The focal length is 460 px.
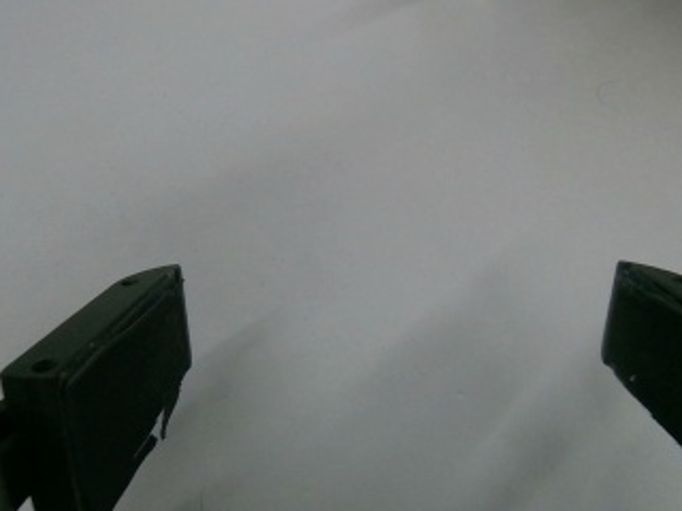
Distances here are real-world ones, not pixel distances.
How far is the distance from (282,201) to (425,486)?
0.09m

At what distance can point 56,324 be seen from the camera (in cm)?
11.9

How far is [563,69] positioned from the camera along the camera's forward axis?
7.14 inches

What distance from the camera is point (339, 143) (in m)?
0.15

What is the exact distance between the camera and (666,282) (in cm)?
7.7

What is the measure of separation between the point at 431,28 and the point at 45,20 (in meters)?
0.15

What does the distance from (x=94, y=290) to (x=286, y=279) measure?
5.1 centimetres

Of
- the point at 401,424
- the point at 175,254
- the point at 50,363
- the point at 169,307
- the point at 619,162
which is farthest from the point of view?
the point at 619,162

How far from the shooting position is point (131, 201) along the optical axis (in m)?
0.14

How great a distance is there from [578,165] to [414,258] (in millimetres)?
71

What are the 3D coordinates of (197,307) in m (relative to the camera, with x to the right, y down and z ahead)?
(-0.038, 0.014, 0.123)

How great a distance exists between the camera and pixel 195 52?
177mm

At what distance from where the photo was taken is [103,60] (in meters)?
0.17

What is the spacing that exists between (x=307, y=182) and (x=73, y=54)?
0.11 m

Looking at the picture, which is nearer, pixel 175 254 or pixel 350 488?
pixel 350 488

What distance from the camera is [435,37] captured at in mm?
188

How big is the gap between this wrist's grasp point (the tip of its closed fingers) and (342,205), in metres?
0.04

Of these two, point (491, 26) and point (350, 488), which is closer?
point (350, 488)

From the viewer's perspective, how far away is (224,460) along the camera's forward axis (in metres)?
0.10

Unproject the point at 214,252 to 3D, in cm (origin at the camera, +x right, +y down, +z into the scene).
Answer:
(-3.6, -0.1, 13.2)

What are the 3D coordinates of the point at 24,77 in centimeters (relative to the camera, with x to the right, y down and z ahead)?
(-11.3, -6.4, 16.6)

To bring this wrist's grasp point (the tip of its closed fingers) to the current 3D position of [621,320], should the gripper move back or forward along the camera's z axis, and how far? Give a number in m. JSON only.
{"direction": "back", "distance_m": 0.029}

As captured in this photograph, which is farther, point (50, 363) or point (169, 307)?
point (169, 307)

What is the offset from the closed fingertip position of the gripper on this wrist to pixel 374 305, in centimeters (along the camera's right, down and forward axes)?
(-0.2, 0.6, 1.2)

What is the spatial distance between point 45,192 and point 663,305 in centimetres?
15.9

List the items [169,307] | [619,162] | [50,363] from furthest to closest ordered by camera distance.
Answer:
[619,162]
[169,307]
[50,363]

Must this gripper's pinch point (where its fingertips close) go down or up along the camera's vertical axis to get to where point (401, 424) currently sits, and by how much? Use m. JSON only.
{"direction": "down", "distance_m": 0.033}
